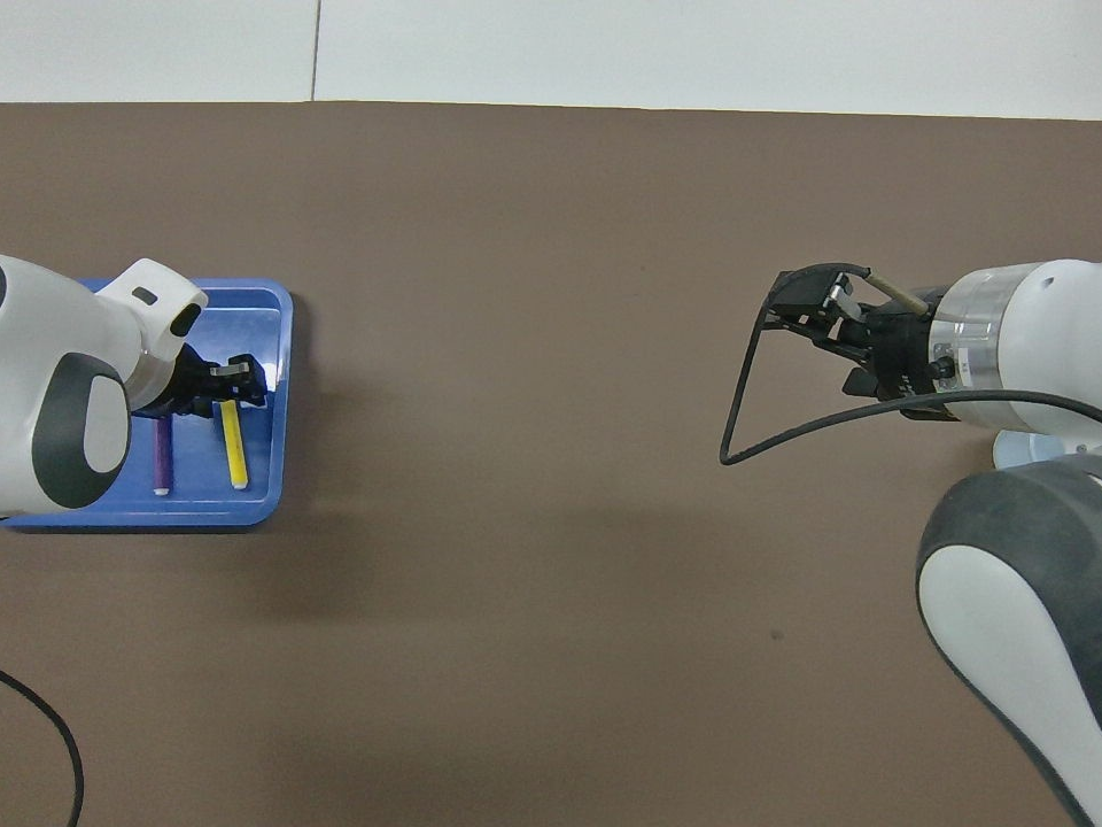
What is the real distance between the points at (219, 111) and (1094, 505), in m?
1.001
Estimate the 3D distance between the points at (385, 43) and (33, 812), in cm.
92.1
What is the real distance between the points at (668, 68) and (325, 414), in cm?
56.9
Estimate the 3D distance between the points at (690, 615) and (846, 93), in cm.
63.7
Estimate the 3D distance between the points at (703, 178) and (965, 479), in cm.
66.8
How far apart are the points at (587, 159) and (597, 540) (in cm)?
44.5
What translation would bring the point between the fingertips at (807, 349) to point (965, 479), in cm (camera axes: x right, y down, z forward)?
1.3, 7.7, -25.9
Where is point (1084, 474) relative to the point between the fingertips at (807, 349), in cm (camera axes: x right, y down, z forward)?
5.3, 7.3, -27.8
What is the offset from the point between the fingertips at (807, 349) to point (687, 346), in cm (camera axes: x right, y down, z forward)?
-7.4, -2.8, 29.6
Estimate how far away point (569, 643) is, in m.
0.849
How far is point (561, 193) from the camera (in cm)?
92.5
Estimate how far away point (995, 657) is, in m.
0.306
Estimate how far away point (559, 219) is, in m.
0.920
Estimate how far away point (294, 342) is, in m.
0.871
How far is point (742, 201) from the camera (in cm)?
92.6
